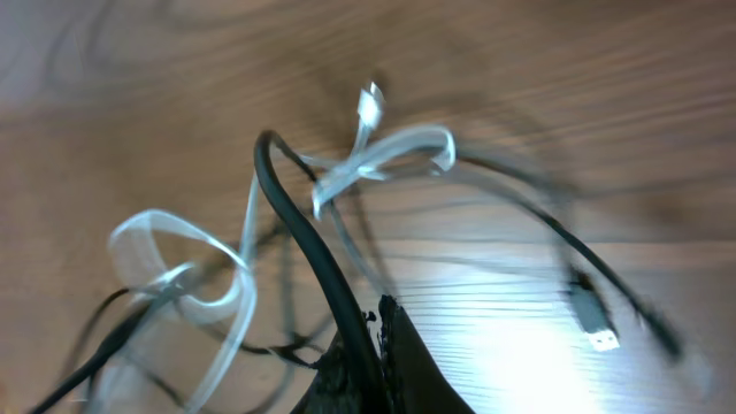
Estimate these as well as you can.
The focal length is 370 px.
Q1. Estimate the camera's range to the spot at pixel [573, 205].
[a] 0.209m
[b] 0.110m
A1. [a]

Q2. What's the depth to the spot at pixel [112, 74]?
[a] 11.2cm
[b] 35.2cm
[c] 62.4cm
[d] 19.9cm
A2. [b]

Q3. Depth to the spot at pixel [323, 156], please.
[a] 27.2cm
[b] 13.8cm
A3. [a]

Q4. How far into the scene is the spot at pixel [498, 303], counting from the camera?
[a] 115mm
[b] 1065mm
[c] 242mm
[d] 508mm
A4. [c]

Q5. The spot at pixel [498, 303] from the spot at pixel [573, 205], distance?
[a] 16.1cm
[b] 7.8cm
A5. [b]

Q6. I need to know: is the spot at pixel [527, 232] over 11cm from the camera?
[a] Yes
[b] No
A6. [a]

